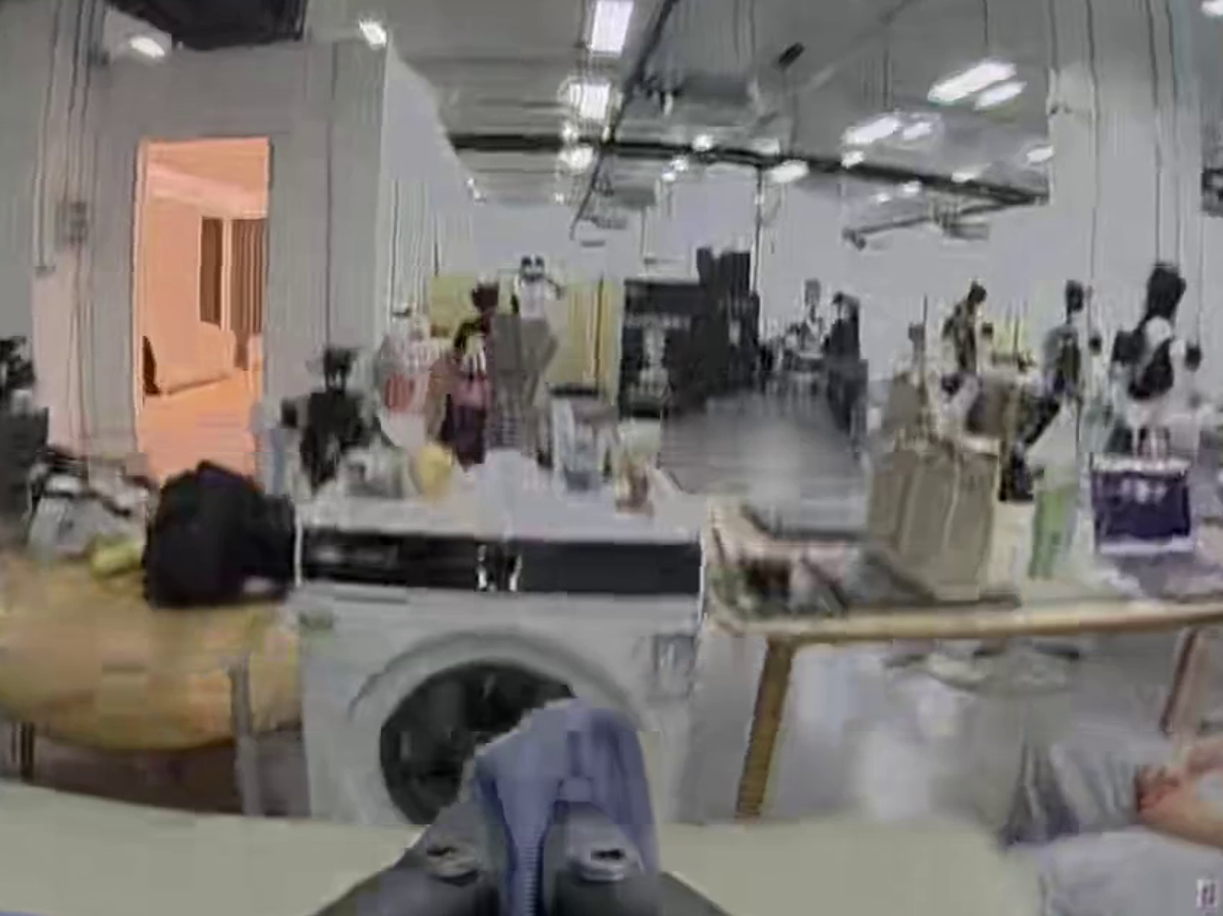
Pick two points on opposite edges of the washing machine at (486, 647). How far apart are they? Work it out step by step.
Real span ~ 59.1 cm
Edges: (301, 656), (699, 637)
Span in the image = sqrt((699 - 301)**2 + (656 - 637)**2) = 398 px
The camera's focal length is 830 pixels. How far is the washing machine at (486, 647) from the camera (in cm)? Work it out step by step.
Depth = focal length * real span / span in the image = 830 * 59.1 / 398 = 123.2 cm
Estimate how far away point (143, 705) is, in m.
1.392
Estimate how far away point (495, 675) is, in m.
1.204
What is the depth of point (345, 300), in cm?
598.5
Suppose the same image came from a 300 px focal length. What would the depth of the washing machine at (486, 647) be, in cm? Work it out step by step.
Depth = focal length * real span / span in the image = 300 * 59.1 / 398 = 44.5 cm
